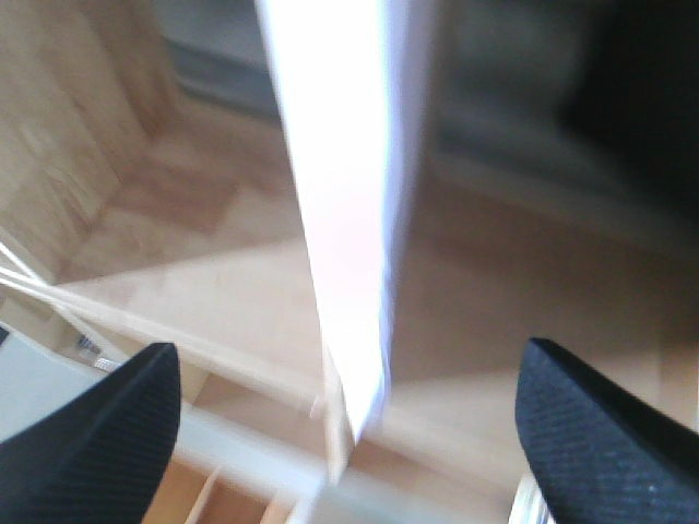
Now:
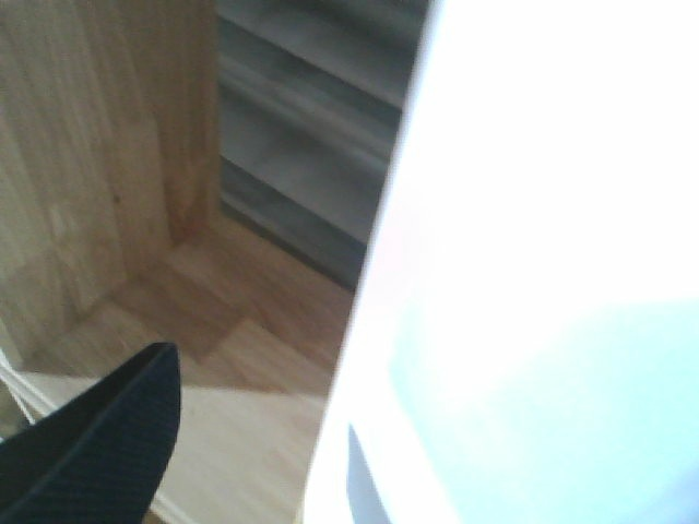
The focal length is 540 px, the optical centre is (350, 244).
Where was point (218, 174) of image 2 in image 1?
[168, 56]
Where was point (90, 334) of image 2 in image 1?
[104, 238]
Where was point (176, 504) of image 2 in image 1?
[228, 347]
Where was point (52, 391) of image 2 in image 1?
[90, 292]
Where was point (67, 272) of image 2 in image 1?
[61, 187]
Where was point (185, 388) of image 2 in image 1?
[206, 263]
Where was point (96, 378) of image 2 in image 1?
[124, 273]
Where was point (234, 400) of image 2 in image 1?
[250, 258]
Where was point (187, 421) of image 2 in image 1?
[216, 286]
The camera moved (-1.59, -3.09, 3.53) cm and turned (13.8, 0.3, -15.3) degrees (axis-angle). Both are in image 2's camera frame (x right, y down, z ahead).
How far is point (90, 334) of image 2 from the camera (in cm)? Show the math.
In image 1: (104, 238)
Lens distortion: small
With the camera's turn undone = (104, 238) rotated by (-13.8, -0.3, 15.3) degrees = (91, 302)
Parallax in y = 302 - 334 = -32 px
Pixels from centre = 302 - 244 = 58 px
Depth = (focal length * move down - pixels from centre * move ahead) / parallax = (540 * (-3.09) - 58 * 3.53) / (-32) = (-1668.6 - 204.74) / (-32) = -1873.34 / (-32) = 58.5 cm
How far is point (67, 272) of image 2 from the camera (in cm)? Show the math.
In image 1: (61, 187)
Lens distortion: small
With the camera's turn undone = (61, 187) rotated by (-13.8, -0.3, 15.3) degrees = (69, 242)
Parallax in y = 242 - 272 = -30 px
Pixels from centre = 242 - 244 = -2 px
Depth = (focal length * move down - pixels from centre * move ahead) / parallax = (540 * (-3.09) - (-2) * 3.53) / (-30) = (-1668.6 - (-7.06)) / (-30) = -1661.54 / (-30) = 55.4 cm
